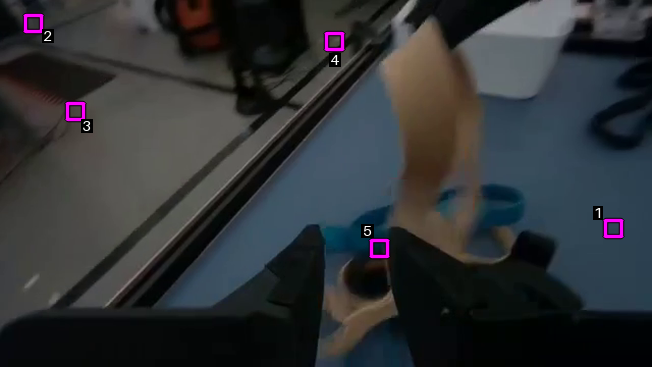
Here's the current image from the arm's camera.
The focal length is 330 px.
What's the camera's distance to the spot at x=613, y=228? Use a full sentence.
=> The distance from the camera to the spot at x=613, y=228 comes out to 27 centimetres.
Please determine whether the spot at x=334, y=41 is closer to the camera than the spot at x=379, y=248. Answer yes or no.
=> no
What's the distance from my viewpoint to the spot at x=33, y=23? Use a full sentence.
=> The depth of the spot at x=33, y=23 is 342 centimetres.
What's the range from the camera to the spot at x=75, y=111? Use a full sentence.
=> The depth of the spot at x=75, y=111 is 228 centimetres.
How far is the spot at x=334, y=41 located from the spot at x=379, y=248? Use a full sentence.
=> A straight line from the spot at x=334, y=41 to the spot at x=379, y=248 would be 255 centimetres long.
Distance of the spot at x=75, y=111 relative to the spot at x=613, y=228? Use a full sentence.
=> The distance separating the spot at x=613, y=228 and the spot at x=75, y=111 is roughly 290 centimetres.
